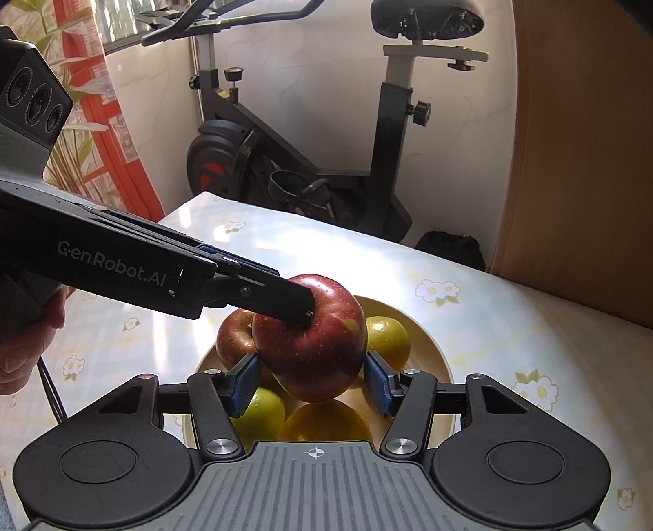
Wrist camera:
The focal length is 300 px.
How far apart are the black exercise bike at [390, 143] and the point at [283, 114] in real space, point to point?
A: 31.8 centimetres
B: 114.9 centimetres
C: 16.7 centimetres
D: 60.4 centimetres
D: 60.4 centimetres
So which is further, the dimpled yellow-orange citrus at [327, 421] or the point at [376, 291]?
A: the point at [376, 291]
B: the dimpled yellow-orange citrus at [327, 421]
A: the point at [376, 291]
What depth does the camera see the point at [283, 114] at?
A: 101.8 centimetres
B: 177.2 centimetres
A: 101.8 centimetres
How long would a straight line from the plate at [433, 351] to the dimpled yellow-orange citrus at [327, 421] be?
A: 10.7 centimetres
B: 17.6 centimetres
A: 10.7 centimetres
More than 16 centimetres between the camera and the smooth yellow-green round fruit at [388, 337]?
A: Yes
B: No
A: Yes
Camera distance of the plate at [433, 351]?
A: 20.9 centimetres
B: 31.8 centimetres
A: 20.9 centimetres
How much more distant from the viewpoint is the black exercise bike at [390, 143] than the point at [500, 429]?
A: 34.3 centimetres
B: 54.3 centimetres
B: 54.3 centimetres
Can you tell if the point at [392, 54] is closer to the camera than the point at [95, 141]?
A: Yes
B: No
A: Yes
